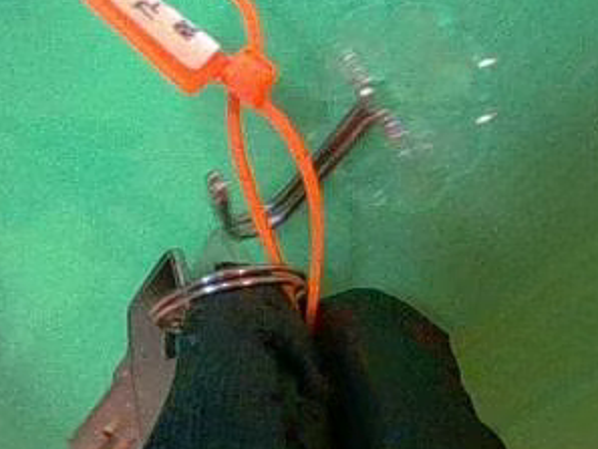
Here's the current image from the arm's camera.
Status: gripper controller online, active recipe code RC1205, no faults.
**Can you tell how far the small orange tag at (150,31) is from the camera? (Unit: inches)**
Around 4.1 inches.

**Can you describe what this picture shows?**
A close view of a key ring and an orange tag on a looped cord, held by dark gripper fingers beside a metal hook that is mounted on a clear round base.

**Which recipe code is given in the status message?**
The active recipe code is RC1205.

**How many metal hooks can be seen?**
Just one.

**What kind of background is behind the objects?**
A plain green surface.

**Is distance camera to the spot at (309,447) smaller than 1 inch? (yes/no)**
No.

